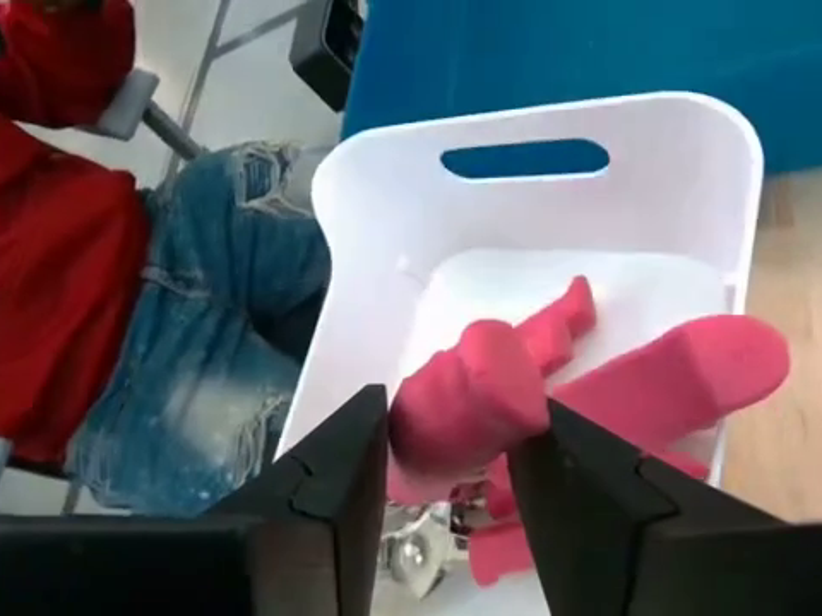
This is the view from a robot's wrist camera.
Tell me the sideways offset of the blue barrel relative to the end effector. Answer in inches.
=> 3.7 in right
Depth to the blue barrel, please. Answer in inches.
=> 5.4 in
